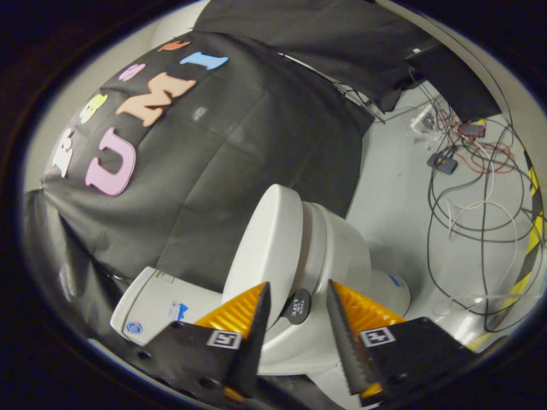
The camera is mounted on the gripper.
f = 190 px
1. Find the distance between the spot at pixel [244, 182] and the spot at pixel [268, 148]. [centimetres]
18.0
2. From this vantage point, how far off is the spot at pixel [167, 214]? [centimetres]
65.8
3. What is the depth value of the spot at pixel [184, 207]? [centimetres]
67.0
